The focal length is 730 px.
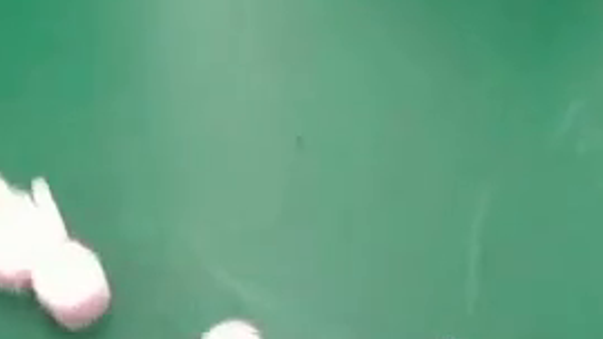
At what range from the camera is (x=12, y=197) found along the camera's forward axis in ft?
0.467

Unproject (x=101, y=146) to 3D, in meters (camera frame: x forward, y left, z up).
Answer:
(0.159, 0.044, 0.005)

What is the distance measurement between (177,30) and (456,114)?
0.071 m

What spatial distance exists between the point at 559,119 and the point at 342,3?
0.202 ft

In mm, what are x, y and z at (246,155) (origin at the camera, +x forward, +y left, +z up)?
(164, 13, 3)

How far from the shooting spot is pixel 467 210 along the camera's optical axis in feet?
0.542

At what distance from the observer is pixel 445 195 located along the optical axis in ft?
0.547

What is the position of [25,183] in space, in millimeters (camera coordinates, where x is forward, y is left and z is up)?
(151, 58, -3)

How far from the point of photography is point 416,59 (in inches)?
7.41

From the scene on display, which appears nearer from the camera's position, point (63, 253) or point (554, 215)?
point (63, 253)

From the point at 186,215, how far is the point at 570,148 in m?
0.093

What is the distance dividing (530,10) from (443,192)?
0.067 meters

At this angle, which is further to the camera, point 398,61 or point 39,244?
point 398,61

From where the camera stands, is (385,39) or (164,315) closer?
(164,315)

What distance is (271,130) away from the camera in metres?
0.169

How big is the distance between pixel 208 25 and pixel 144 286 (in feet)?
0.236

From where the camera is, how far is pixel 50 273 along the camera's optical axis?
0.132 metres

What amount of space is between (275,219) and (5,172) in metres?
0.058

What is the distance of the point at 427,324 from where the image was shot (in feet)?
0.485

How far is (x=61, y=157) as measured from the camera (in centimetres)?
15.6

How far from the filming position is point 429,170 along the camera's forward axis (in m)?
0.170
